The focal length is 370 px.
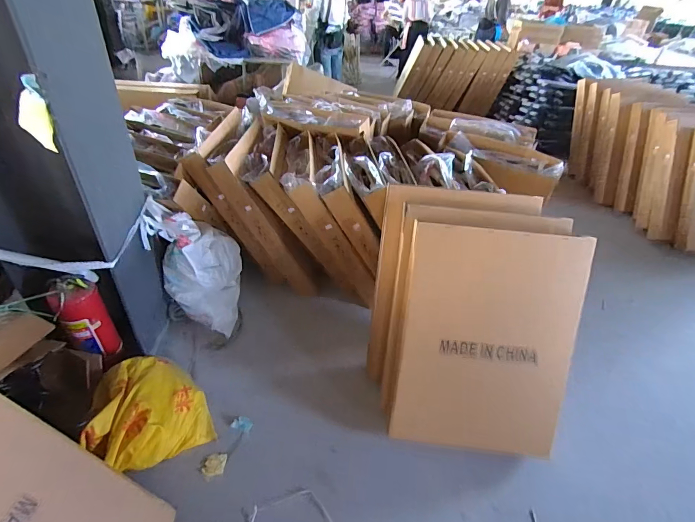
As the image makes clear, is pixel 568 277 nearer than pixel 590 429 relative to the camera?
Yes

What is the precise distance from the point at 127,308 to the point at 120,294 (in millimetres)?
102

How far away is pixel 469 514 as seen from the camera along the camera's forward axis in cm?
133.5

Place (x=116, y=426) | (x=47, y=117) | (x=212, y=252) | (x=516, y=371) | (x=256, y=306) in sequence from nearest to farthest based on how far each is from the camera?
(x=47, y=117) < (x=116, y=426) < (x=516, y=371) < (x=212, y=252) < (x=256, y=306)

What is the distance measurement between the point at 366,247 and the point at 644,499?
1366 mm

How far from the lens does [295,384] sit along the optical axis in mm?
1709

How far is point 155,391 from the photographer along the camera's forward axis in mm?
1338

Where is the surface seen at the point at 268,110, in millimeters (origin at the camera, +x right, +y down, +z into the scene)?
(-466, -884, 2128)

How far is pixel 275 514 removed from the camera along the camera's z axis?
1.275 m

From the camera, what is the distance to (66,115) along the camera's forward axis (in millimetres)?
1010

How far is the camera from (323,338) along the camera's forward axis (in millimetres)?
1860

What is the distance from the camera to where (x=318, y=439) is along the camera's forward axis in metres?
1.515

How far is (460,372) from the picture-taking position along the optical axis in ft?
4.633

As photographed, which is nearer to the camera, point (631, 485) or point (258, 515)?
point (258, 515)

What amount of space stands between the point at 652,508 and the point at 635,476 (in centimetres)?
10.4

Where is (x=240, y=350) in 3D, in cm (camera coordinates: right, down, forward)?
(-52.0, 42.6, 178.4)

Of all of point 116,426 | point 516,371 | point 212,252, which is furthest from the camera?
point 212,252

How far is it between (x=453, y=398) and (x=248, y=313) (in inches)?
42.31

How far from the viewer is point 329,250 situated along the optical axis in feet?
6.085

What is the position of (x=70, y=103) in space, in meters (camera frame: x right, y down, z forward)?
(-0.795, -0.452, 1.011)

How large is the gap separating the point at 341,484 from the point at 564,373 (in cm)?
90.6

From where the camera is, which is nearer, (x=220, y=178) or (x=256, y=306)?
(x=220, y=178)

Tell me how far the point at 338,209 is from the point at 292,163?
42.2 centimetres
